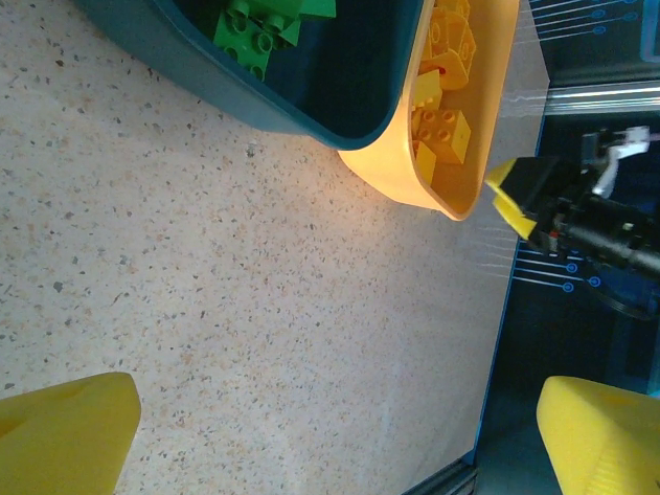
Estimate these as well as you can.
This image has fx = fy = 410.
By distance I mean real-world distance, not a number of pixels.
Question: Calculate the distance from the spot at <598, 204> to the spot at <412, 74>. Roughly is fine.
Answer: Approximately 265mm.

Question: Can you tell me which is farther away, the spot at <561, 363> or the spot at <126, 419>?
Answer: The spot at <561, 363>.

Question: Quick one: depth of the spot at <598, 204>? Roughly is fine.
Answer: Looks like 377mm.

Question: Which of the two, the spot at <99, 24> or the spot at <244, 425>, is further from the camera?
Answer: The spot at <244, 425> lies farther out.

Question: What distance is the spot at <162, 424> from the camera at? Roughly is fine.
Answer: Estimated at 209mm.

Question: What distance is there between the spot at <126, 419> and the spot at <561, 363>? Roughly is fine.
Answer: Somewhere around 795mm.

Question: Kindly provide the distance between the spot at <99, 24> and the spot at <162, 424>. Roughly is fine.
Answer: Straight line: 185mm.

